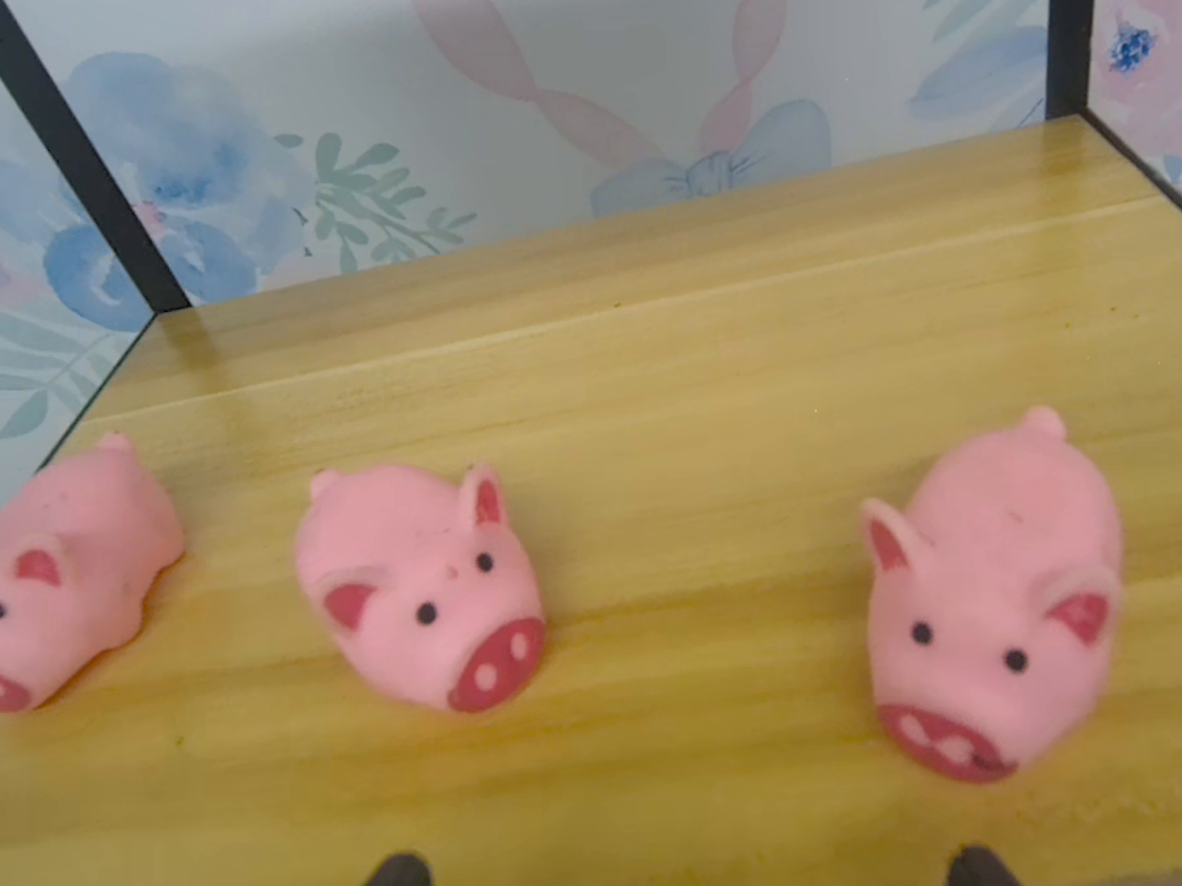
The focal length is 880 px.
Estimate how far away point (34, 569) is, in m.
0.154
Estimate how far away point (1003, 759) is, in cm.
11.1
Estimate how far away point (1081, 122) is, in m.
0.256
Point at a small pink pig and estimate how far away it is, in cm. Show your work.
Position in the image: (992, 608)
Endpoints: (870, 600), (1120, 590)
Apparent size = √((1120 − 870)² + (600 − 590)²) = 250 px
True size ≈ 3.1 cm
Distance from the camera = focal length × true size / apparent size = 880 × 3.1 / 250 = 10.9 cm
